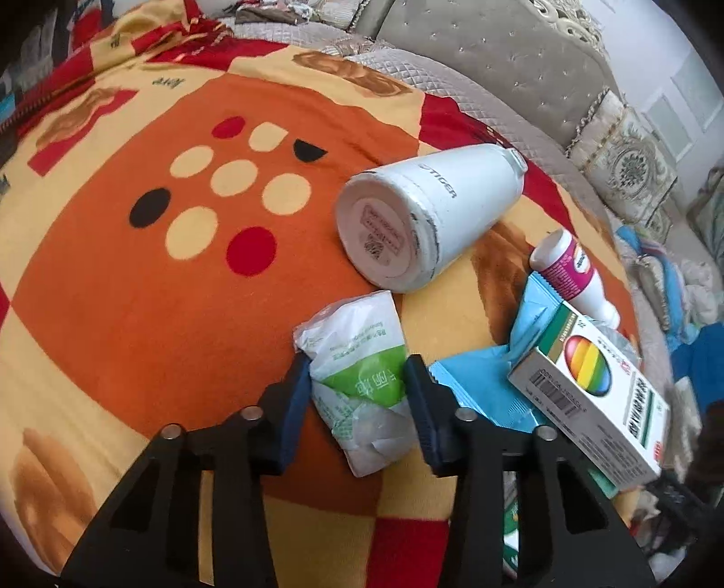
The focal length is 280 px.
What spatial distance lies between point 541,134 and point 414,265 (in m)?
1.345

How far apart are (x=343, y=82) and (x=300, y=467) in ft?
1.252

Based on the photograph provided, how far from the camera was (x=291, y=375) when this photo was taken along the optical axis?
10.1cm

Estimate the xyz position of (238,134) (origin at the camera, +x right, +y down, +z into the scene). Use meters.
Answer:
(-0.096, -0.128, 0.180)

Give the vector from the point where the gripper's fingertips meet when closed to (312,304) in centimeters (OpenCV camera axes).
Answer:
(-2.3, -3.0, 1.0)

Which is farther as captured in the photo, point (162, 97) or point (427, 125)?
point (427, 125)

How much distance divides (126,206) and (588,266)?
0.348 metres

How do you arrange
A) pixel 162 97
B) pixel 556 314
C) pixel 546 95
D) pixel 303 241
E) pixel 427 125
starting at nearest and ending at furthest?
pixel 556 314, pixel 303 241, pixel 162 97, pixel 427 125, pixel 546 95

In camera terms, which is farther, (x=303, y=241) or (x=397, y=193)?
(x=303, y=241)

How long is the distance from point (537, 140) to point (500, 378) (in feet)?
3.736

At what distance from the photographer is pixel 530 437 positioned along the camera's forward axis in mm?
67

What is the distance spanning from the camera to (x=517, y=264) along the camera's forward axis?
207 millimetres

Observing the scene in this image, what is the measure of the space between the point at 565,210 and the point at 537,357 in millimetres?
354

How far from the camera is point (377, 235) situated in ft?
0.422

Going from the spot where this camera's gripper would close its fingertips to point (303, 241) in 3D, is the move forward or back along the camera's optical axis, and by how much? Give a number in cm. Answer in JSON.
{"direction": "forward", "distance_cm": 2.4}

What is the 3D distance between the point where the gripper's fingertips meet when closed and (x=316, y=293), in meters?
0.044

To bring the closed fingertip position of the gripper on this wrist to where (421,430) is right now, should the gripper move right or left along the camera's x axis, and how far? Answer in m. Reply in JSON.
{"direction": "right", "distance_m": 0.021}

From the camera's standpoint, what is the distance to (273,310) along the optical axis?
0.132 m

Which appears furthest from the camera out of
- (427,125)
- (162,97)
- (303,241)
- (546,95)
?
(546,95)

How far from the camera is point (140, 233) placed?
4.92 inches

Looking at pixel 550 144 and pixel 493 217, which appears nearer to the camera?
pixel 493 217

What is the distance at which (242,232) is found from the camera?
145mm

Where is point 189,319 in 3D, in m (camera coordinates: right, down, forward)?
(-0.081, 0.011, 0.117)

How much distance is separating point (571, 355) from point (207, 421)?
6.37 inches

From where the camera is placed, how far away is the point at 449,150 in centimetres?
14.5

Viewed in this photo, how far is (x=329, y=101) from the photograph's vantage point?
23.7 cm

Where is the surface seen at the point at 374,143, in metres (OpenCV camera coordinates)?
(0.014, -0.133, 0.219)
